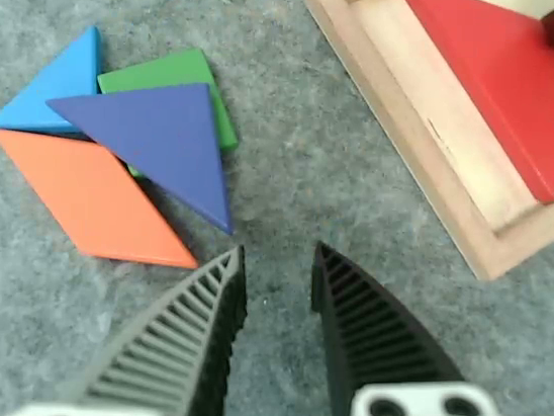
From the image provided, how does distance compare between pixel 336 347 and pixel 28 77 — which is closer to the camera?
pixel 336 347

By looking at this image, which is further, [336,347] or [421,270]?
[421,270]

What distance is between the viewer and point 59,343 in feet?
0.44

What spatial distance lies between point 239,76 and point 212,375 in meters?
0.10

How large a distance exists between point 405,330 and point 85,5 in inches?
5.62

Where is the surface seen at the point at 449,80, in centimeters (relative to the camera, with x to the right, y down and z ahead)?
(5.9, -4.4, 15.5)

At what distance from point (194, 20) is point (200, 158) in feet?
0.18

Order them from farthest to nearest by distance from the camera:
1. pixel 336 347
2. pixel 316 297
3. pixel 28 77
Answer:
1. pixel 28 77
2. pixel 316 297
3. pixel 336 347

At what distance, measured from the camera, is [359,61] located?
15.1cm

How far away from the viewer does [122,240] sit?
0.13 meters

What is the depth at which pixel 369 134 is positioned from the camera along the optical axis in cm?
15.1

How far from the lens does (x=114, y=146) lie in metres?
0.13

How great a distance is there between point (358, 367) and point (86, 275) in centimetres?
8.9

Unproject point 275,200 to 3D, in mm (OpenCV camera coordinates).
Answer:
(0, -2, 145)

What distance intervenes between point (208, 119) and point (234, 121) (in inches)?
0.58

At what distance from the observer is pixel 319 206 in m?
0.14

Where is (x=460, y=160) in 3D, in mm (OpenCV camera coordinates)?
(61, -16, 149)

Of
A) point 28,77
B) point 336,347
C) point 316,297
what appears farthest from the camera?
point 28,77

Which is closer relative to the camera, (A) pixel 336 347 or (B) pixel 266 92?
(A) pixel 336 347

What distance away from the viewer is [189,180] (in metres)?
0.13

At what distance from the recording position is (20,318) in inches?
5.31

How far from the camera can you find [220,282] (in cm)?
11.6

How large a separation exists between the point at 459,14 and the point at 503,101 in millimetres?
34
